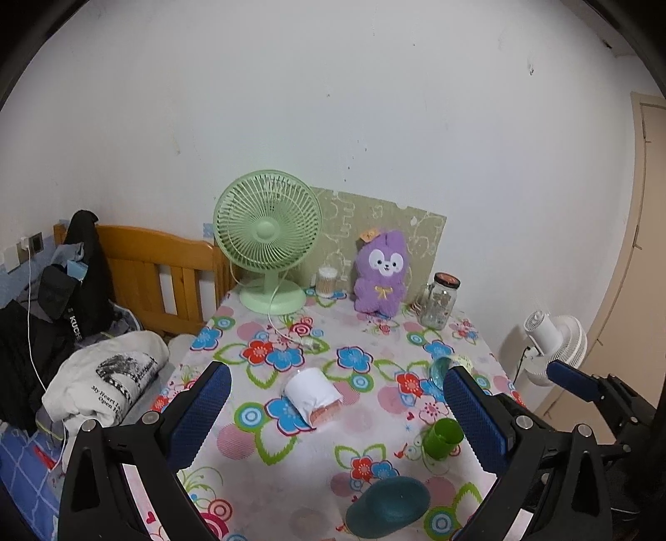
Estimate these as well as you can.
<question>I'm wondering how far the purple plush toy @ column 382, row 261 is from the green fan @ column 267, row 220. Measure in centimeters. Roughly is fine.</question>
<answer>approx 32 cm</answer>
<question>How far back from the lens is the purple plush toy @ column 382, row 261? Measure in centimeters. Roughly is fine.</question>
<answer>Roughly 64 cm from the viewpoint.</answer>
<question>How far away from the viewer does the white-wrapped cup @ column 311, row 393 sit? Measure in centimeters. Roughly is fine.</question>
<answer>About 33 cm.</answer>
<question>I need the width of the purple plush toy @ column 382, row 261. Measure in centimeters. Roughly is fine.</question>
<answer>Roughly 12 cm.</answer>
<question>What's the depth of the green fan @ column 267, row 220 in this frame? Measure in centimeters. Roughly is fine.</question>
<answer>Looks like 45 cm.</answer>
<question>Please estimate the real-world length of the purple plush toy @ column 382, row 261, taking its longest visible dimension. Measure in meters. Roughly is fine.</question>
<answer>It measures roughly 0.21 m.</answer>
